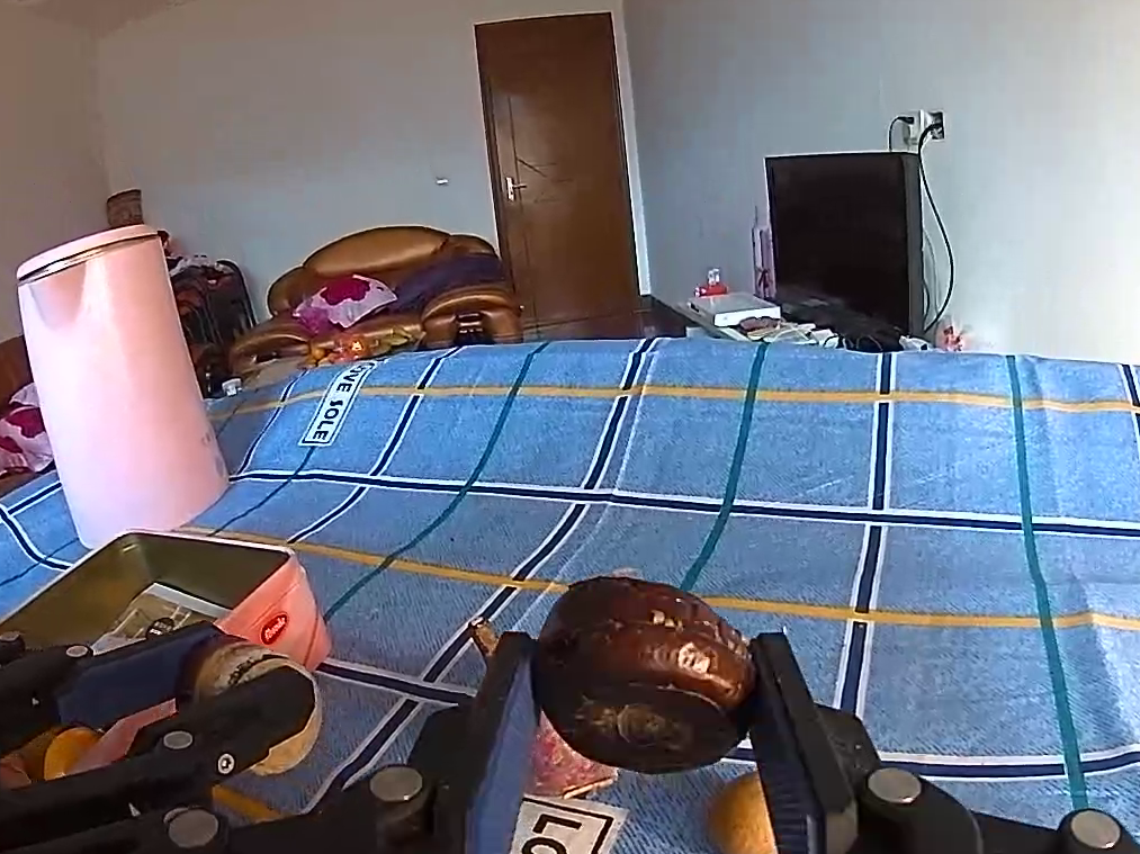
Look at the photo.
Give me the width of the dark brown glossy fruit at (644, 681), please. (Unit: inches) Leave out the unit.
1.4

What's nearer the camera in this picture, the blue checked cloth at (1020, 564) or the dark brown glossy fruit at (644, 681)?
dark brown glossy fruit

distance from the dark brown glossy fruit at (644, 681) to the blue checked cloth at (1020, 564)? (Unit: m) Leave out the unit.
0.250

